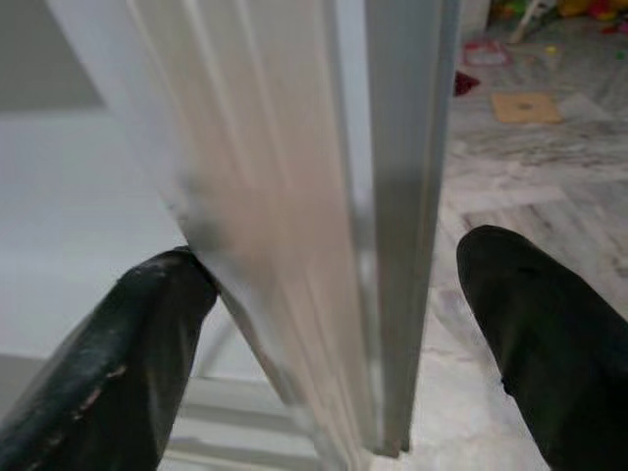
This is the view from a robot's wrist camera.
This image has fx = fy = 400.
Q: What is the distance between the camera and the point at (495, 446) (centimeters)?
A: About 71.6 centimeters
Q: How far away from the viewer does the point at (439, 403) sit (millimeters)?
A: About 776 millimeters
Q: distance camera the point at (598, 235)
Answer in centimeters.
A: About 98.0 centimeters
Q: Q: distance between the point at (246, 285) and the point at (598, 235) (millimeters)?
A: About 1131 millimeters
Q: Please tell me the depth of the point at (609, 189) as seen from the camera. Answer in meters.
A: About 1.065 meters
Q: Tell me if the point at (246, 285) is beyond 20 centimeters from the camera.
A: No
